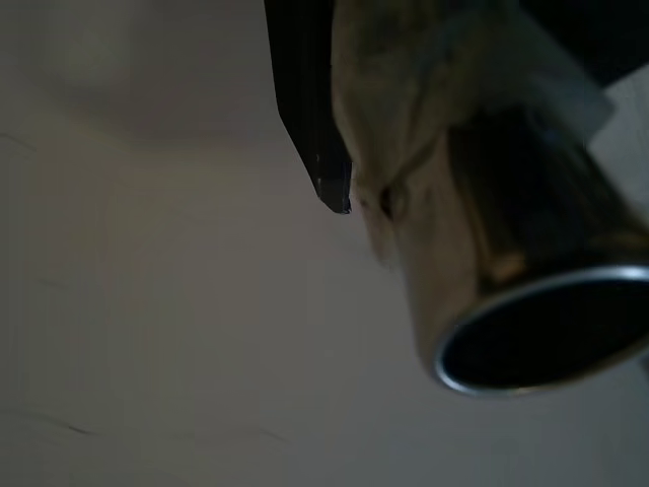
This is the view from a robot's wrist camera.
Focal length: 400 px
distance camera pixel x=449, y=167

5.3 cm

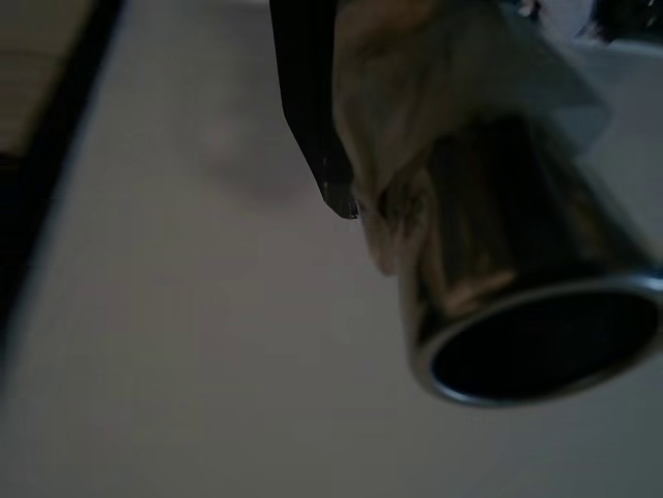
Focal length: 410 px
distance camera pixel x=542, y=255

4.3 cm

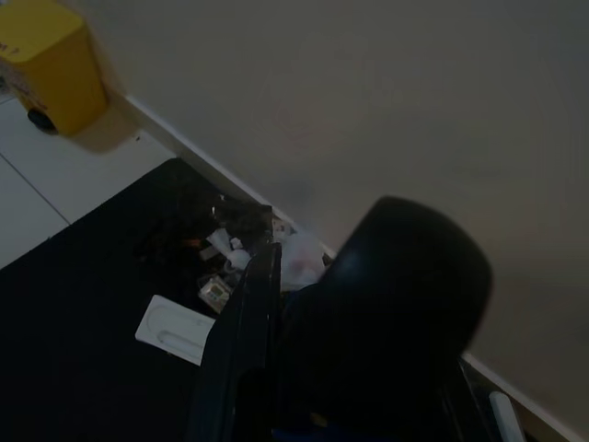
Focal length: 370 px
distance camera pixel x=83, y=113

95.4 cm

